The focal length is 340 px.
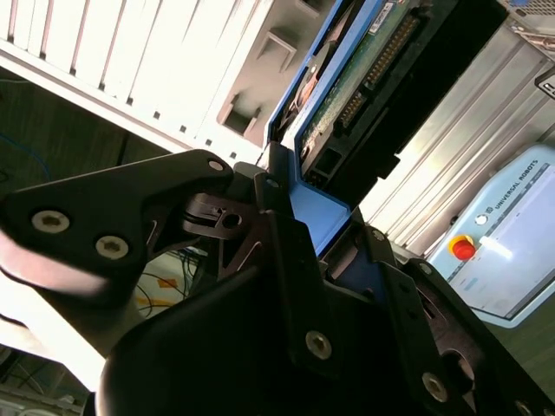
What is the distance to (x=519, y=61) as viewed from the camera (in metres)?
0.416

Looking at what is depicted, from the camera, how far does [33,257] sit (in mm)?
62

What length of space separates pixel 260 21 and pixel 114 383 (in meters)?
0.437

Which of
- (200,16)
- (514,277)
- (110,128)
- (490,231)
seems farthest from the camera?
(110,128)

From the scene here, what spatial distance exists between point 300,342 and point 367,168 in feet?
0.257

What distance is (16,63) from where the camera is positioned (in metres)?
0.449

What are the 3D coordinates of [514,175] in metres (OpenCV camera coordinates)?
(0.318, -0.041, 0.454)

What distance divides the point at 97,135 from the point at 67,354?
1483 millimetres

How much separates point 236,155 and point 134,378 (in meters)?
0.463

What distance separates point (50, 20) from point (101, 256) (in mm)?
495

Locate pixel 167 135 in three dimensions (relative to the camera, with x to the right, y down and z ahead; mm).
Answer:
(-156, -101, 492)

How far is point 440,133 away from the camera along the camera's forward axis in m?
0.468

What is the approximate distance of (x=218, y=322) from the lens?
0.066 metres

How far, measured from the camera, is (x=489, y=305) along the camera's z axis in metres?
0.578

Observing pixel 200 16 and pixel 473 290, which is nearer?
pixel 200 16

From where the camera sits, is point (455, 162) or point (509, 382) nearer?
point (509, 382)

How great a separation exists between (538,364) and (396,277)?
258.1 centimetres

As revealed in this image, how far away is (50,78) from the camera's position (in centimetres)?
45.9

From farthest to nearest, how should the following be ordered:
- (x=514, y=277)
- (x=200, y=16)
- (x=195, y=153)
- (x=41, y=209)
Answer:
1. (x=514, y=277)
2. (x=200, y=16)
3. (x=195, y=153)
4. (x=41, y=209)

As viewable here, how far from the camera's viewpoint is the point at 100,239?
6.7 centimetres

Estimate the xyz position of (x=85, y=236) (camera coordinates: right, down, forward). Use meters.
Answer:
(-0.037, 0.006, 0.066)

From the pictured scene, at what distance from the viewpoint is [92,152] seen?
54.79 inches

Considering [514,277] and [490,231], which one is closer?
[490,231]
